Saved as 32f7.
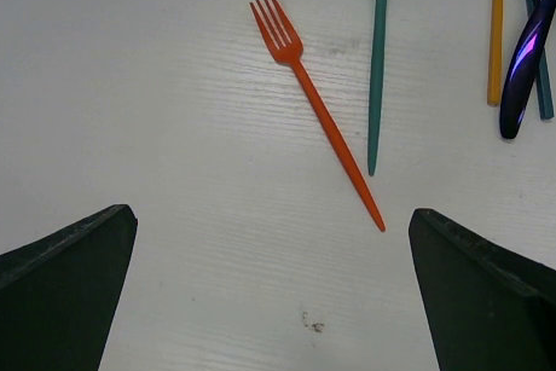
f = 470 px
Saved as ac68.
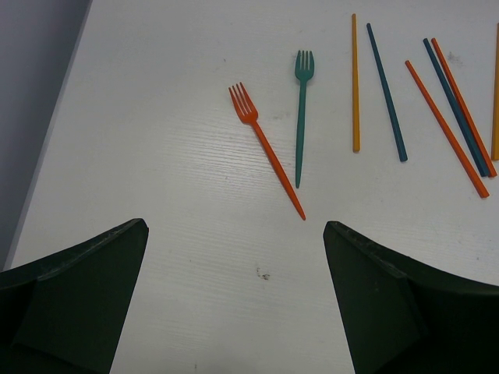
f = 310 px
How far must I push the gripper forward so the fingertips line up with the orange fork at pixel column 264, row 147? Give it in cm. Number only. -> 18.2
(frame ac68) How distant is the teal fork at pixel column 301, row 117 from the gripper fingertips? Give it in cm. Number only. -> 24.8
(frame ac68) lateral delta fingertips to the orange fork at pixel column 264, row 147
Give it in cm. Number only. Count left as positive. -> -2.6
